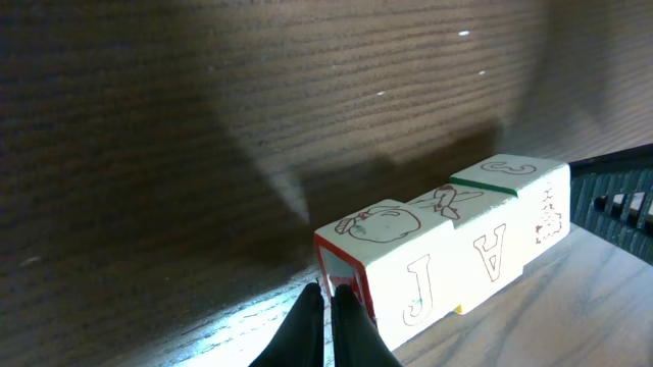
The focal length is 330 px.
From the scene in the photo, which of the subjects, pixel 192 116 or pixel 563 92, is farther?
pixel 563 92

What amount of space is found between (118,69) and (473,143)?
123 millimetres

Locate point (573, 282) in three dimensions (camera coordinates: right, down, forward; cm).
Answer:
(14.9, 6.0, 19.8)

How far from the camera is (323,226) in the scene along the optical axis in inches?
4.17

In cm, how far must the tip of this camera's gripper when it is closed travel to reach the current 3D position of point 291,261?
1.6

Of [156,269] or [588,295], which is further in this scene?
[588,295]

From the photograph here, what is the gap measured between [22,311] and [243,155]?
0.059 meters

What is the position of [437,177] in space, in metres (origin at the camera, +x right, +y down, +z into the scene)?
(0.042, -0.002, 0.127)

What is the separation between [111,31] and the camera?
71 mm

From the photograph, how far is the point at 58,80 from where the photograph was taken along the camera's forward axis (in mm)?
69

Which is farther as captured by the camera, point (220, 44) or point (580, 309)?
point (580, 309)

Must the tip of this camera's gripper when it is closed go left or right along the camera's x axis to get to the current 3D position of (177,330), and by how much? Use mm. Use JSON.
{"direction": "left", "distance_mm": 40}

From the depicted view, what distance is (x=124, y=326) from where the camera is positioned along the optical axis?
0.082m

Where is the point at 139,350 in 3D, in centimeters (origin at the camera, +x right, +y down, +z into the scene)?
(-4.9, 4.3, 8.5)

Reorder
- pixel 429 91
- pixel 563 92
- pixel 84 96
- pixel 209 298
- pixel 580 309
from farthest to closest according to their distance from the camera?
pixel 580 309
pixel 563 92
pixel 429 91
pixel 209 298
pixel 84 96

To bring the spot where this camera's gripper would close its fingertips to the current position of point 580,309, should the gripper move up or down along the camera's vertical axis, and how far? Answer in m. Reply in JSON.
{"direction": "down", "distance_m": 0.046}

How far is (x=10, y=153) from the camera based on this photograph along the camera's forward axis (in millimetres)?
67

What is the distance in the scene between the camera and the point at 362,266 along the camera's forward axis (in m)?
0.080

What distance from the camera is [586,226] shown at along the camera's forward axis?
0.124 metres

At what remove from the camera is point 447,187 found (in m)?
0.120

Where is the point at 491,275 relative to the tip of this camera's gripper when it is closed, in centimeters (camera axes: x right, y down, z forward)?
(5.2, -0.5, 0.7)

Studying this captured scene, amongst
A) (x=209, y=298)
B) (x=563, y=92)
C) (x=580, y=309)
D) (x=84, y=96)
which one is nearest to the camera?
(x=84, y=96)

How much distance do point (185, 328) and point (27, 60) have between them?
0.072 m

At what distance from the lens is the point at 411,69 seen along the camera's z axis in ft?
0.370

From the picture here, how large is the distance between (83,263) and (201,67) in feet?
0.177
